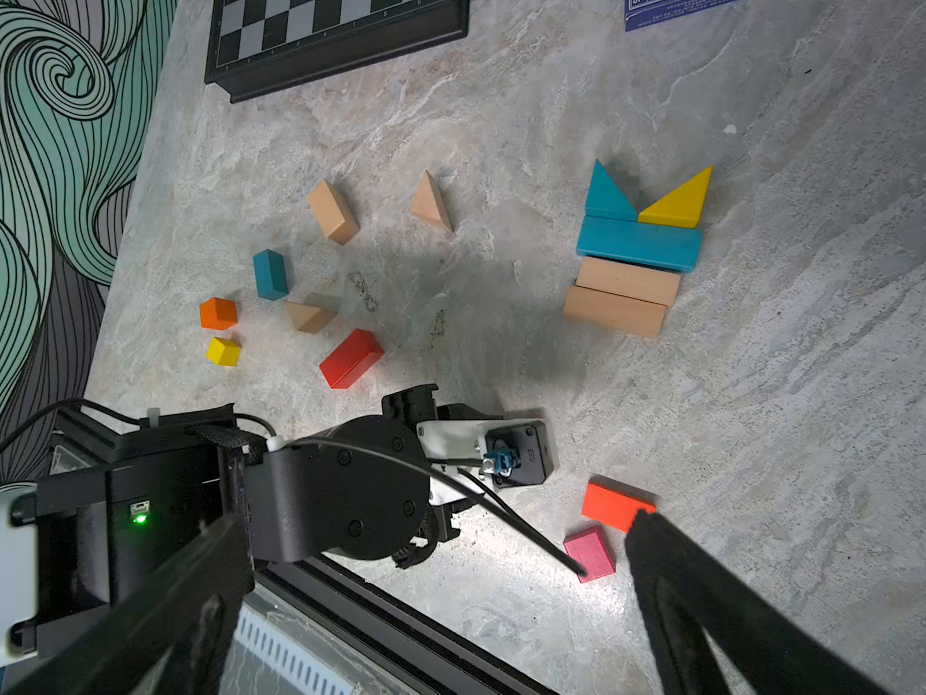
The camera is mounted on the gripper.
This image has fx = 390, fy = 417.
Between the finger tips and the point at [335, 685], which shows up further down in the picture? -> the point at [335, 685]
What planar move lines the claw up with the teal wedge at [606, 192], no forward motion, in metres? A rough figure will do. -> right 0.14m, up 0.05m
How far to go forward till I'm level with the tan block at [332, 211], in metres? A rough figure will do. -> 0.39m
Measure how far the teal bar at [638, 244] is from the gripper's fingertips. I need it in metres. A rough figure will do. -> 0.31m
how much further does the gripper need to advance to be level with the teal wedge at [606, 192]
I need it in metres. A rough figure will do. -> 0.28m
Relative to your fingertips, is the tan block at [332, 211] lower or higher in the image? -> higher
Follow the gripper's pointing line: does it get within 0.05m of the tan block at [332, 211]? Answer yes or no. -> no
